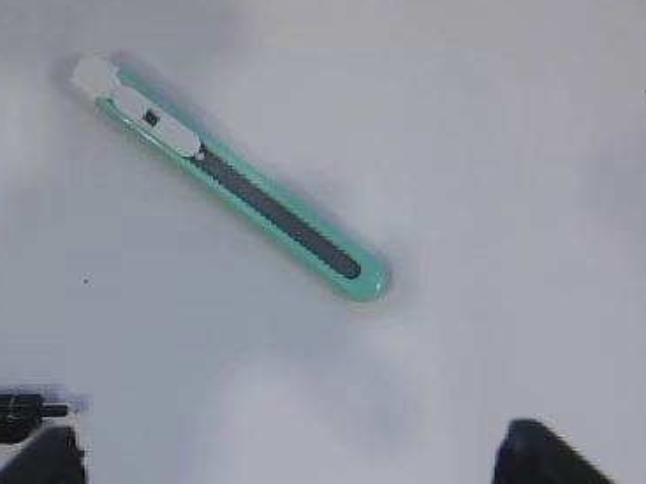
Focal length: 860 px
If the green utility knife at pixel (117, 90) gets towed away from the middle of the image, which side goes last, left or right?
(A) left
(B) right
B
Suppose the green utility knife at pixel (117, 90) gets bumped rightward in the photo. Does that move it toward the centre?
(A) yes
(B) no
A
